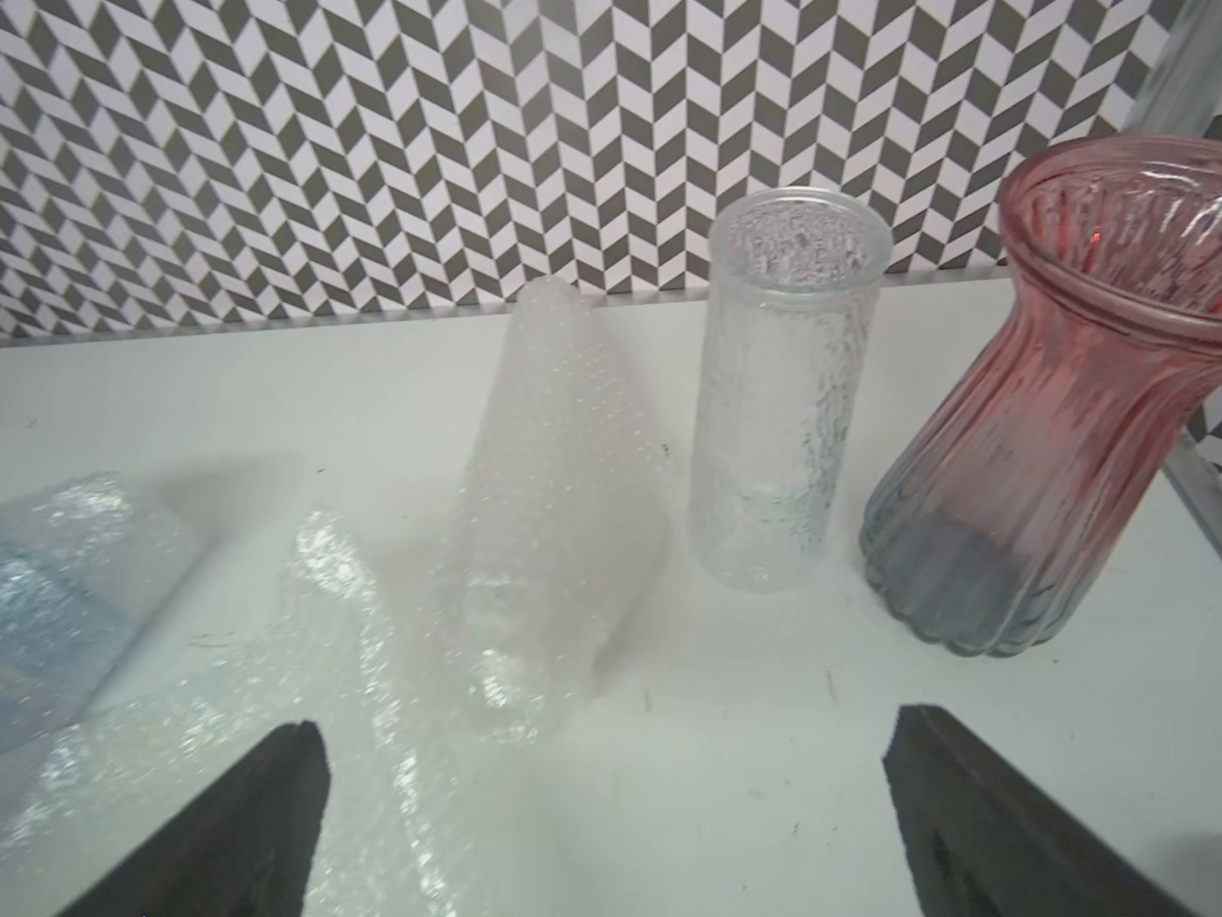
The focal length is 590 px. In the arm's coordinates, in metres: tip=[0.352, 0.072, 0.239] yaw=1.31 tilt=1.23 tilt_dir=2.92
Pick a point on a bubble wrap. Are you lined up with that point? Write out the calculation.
Bubble wrap: at (554, 555)
Where the gripper would land, going straight down: (610, 908)
Error right in the picture ≈ -0.017 m
Error up in the picture ≈ 0.124 m
Picture right, in the arm's axes = (cos(yaw), sin(yaw)) = (cos(1.31), sin(1.31)) = (0.258, 0.966)
Picture up, in the arm's axes = (-sin(yaw), cos(yaw)) = (-0.966, 0.258)
Move = error right · picture right + error up · picture up = -0.017 · (0.258, 0.966) + 0.124 · (-0.966, 0.258) = (-0.124, 0.016) m
New position = tip + move = (0.352, 0.072) + (-0.124, 0.016) = (0.228, 0.088) m
Distance to move = √((-0.124)² + 0.016²) = 0.125 m
Lined up (within 0.02 m)? 0.125 ≥ 0.02, so no
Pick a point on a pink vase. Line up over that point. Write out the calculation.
Pink vase: at (1187, 249)
Where the gripper would land, going straight down: (610, 908)
Error right in the picture ≈ 0.218 m
Error up in the picture ≈ 0.152 m
Picture right, in the arm's axes = (cos(yaw), sin(yaw)) = (cos(1.31), sin(1.31)) = (0.258, 0.966)
Picture up, in the arm's axes = (-sin(yaw), cos(yaw)) = (-0.966, 0.258)
Move = error right · picture right + error up · picture up = 0.218 · (0.258, 0.966) + 0.152 · (-0.966, 0.258) = (-0.091, 0.250) m
New position = tip + move = (0.352, 0.072) + (-0.091, 0.250) = (0.261, 0.322) m
Distance to move = √((-0.091)² + 0.250²) = 0.266 m
Lined up before the move (within 0.02 m)? 0.266 ≥ 0.02, so no
